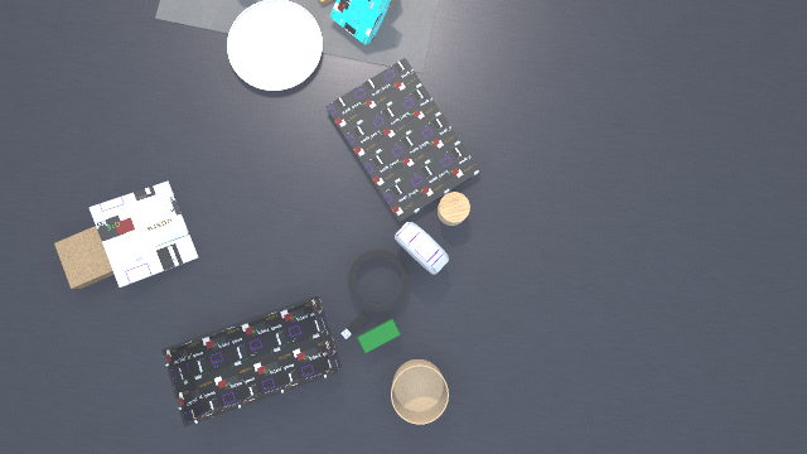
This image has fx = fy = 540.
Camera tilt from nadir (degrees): 6
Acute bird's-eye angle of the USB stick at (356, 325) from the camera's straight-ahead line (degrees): 46
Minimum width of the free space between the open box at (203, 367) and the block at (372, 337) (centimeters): 4
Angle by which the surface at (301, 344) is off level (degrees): 0
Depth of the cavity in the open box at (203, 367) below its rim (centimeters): 7
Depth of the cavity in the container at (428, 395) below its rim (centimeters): 6
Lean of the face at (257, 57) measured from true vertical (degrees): 90
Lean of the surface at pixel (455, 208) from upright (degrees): 90
